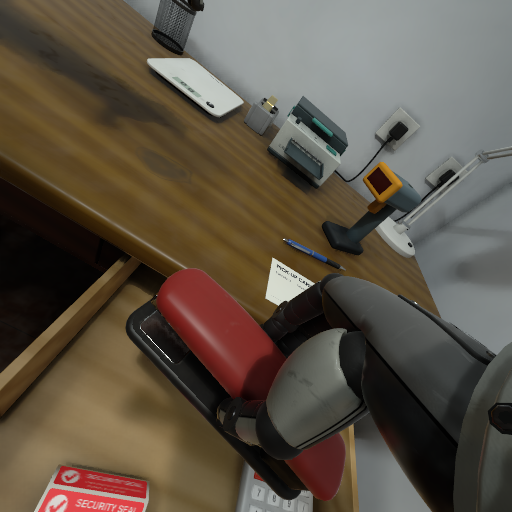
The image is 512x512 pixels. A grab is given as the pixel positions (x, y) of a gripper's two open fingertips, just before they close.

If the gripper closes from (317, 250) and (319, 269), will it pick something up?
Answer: Yes

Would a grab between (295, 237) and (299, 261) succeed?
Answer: Yes

